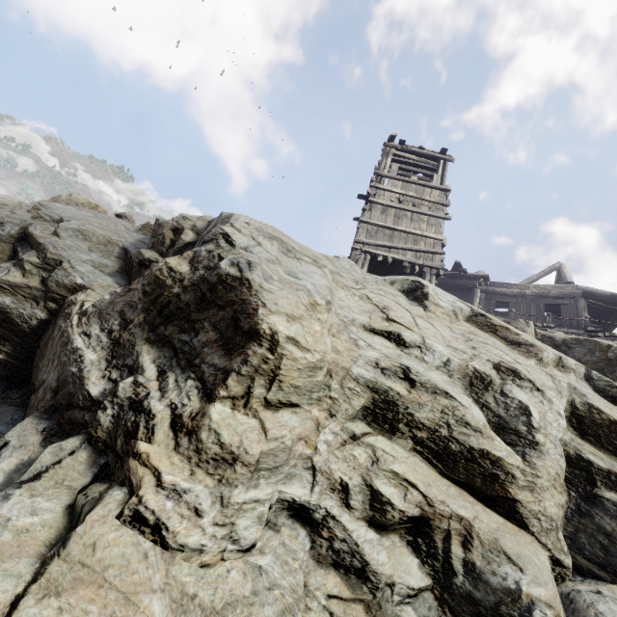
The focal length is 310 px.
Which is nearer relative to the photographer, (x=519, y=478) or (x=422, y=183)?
(x=519, y=478)

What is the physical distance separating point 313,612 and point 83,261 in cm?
579

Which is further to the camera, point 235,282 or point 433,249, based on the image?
point 433,249

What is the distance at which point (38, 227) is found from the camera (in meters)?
5.78

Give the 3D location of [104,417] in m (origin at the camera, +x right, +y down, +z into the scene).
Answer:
(-1.80, 0.97, 2.73)

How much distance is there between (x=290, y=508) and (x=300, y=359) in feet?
4.15

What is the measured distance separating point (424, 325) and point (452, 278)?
16.5 meters

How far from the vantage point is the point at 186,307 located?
316 centimetres

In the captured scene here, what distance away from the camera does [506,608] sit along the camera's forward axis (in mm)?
2426

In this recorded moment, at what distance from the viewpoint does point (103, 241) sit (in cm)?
599

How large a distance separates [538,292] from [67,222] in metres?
21.4

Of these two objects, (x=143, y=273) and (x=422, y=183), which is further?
(x=422, y=183)

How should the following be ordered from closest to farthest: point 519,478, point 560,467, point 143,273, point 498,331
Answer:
point 519,478 → point 560,467 → point 498,331 → point 143,273

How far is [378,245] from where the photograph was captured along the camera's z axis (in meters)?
12.9

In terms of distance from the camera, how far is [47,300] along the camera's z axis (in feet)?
16.3

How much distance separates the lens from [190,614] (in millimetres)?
1838

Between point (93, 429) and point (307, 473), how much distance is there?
1.94 meters

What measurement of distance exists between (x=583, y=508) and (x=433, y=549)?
8.17 feet

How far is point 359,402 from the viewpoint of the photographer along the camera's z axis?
317 centimetres

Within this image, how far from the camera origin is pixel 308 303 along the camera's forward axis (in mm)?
3021

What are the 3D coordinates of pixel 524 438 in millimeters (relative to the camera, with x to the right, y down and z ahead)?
(2313, 1386, 3297)

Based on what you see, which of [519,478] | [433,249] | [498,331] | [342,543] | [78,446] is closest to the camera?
[342,543]

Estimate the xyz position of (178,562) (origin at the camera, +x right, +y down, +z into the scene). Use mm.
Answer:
(-827, 1620, 1968)
